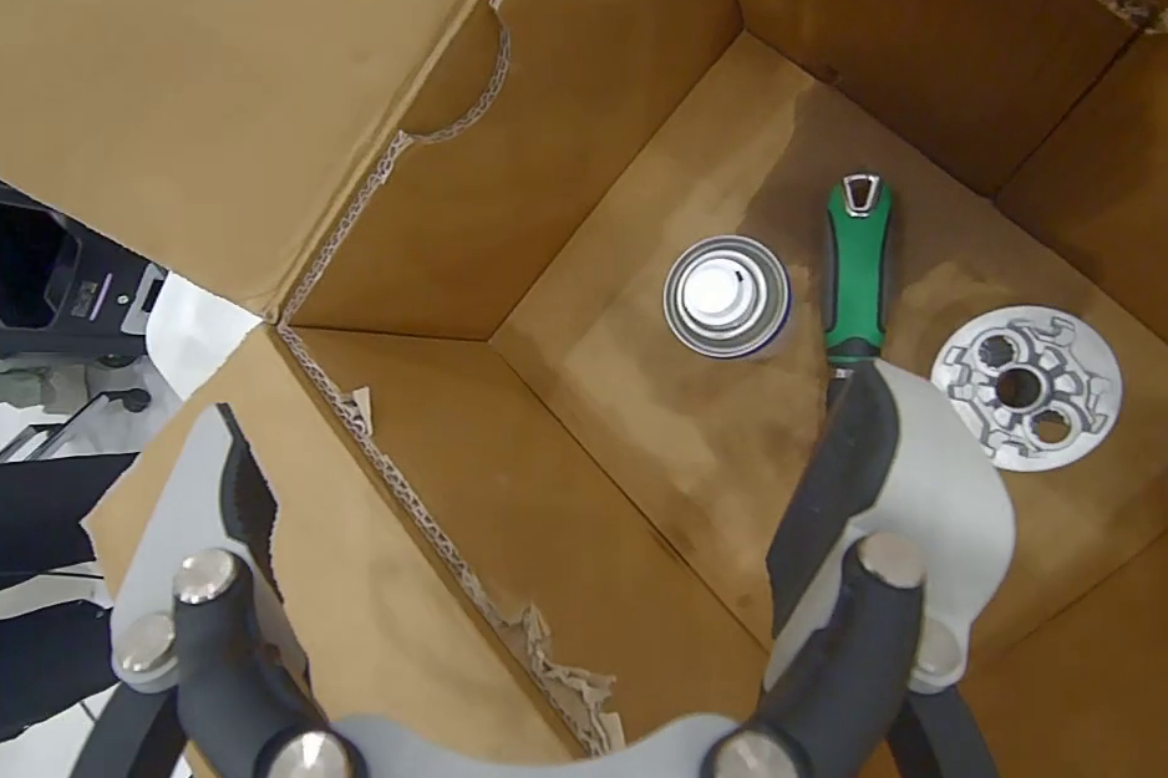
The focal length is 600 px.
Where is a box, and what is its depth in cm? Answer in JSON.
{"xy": [582, 96], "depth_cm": 25.1}
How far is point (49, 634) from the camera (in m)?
0.735
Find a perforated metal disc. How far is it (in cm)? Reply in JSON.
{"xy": [1025, 387], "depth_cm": 20.4}
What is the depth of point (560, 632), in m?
0.205
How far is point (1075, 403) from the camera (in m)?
0.196
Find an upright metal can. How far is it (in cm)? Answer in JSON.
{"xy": [726, 296], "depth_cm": 19.7}
